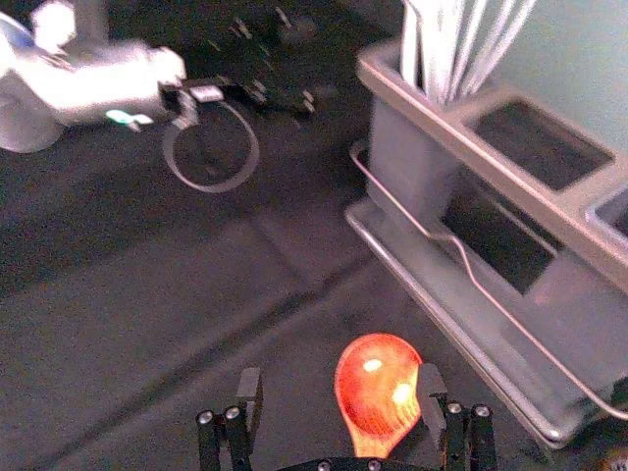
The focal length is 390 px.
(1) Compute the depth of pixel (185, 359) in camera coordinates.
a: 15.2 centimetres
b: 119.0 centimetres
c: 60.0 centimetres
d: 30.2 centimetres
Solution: d
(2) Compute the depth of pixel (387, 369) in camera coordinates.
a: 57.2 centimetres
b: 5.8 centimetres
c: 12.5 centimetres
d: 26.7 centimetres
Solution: d
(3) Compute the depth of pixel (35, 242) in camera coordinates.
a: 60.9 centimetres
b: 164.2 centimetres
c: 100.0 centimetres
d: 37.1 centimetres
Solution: d
